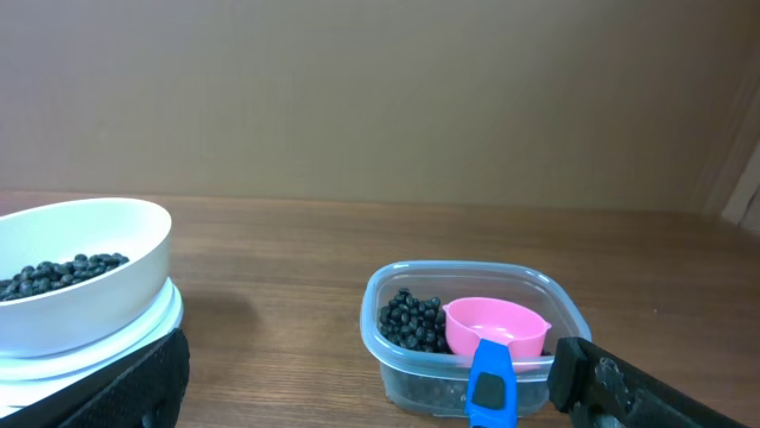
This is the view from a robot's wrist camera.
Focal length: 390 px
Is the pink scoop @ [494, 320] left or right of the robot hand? Looks like right.
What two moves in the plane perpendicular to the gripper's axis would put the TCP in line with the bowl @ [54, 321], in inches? The sideways and vertical offset from the gripper's axis to the bowl @ [54, 321] is 8.4 in left and 3.9 in down.
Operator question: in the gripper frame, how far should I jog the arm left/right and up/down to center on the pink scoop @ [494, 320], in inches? The gripper should go 3.8 in right and 5.6 in down.
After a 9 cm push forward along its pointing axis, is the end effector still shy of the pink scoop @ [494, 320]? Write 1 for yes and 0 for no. 1
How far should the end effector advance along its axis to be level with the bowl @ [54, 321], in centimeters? Something like 12.7 cm.
